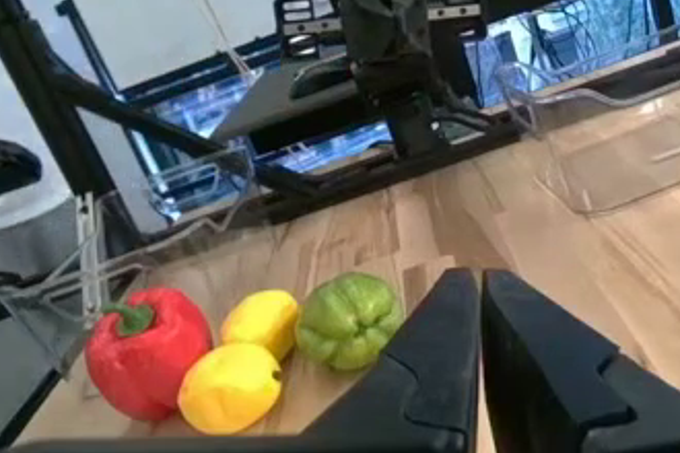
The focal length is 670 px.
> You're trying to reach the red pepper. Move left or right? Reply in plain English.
For the red pepper, it's left.
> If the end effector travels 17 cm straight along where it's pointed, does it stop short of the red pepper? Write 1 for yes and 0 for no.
1
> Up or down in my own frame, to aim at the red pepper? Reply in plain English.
Shift down.
